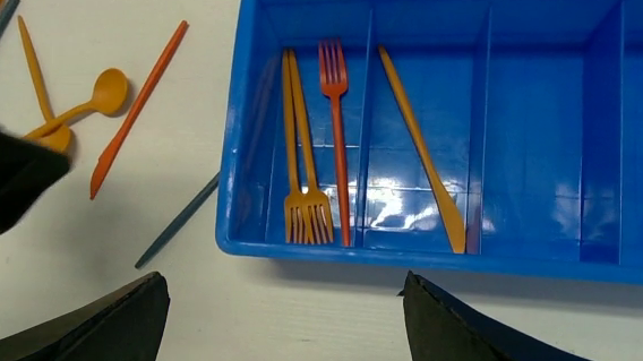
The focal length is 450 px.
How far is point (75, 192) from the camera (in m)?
0.42
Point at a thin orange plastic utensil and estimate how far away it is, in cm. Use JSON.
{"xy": [108, 156], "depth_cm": 41.5}
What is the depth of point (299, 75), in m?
0.38
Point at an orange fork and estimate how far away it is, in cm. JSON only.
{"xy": [332, 66], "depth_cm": 37.3}
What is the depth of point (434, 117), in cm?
35.8
